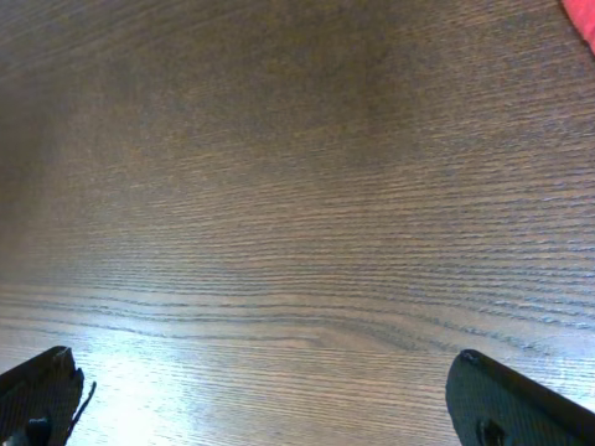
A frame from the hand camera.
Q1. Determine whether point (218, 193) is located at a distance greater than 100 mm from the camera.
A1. Yes.

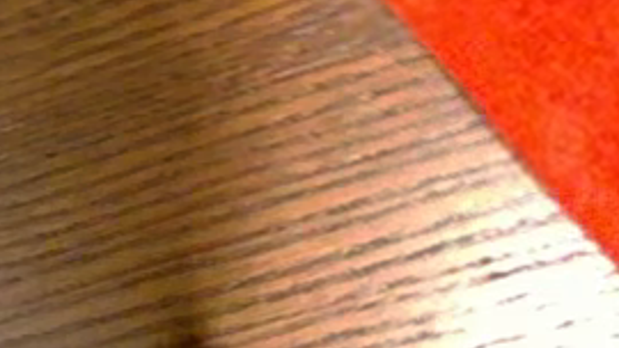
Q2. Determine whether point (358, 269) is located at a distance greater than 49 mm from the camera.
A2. Yes.

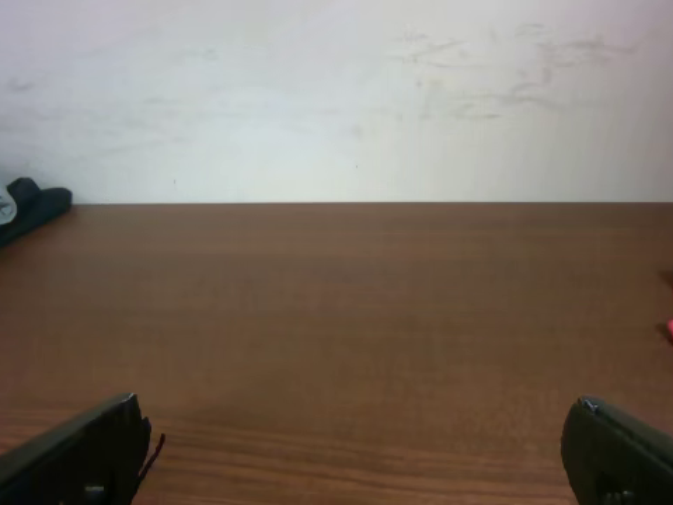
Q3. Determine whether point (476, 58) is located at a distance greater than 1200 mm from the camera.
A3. No.

